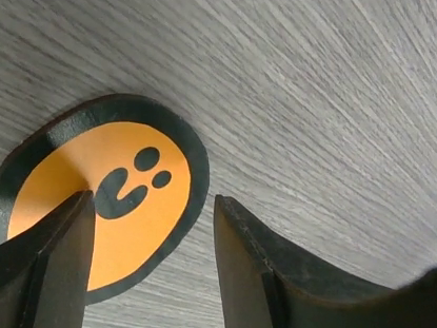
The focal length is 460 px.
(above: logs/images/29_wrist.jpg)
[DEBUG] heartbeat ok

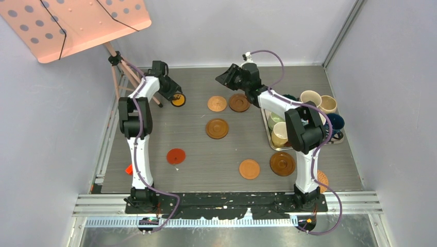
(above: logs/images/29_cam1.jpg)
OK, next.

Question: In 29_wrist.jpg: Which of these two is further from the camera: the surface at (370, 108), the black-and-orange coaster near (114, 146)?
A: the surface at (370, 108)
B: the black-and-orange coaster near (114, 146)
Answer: A

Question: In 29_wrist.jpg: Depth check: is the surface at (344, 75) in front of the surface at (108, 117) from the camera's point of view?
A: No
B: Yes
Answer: A

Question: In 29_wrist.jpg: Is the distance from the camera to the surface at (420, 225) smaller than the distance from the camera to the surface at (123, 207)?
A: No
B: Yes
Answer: A

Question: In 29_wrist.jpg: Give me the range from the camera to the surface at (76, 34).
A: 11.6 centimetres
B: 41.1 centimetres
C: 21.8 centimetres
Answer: A

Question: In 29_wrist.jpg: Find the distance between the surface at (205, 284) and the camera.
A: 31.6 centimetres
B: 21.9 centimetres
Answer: B

